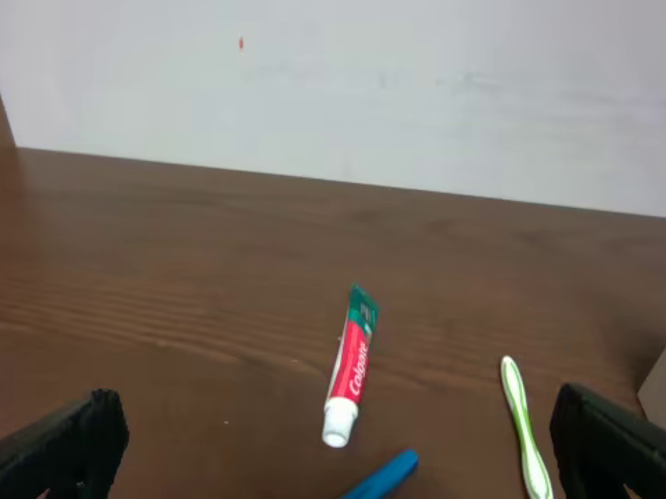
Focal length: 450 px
<question>I'm about to grab the toothpaste at (350, 368). How wide is it? Use a full sentence.</question>
<answer>The width across the toothpaste at (350, 368) works out to 23 millimeters.</answer>
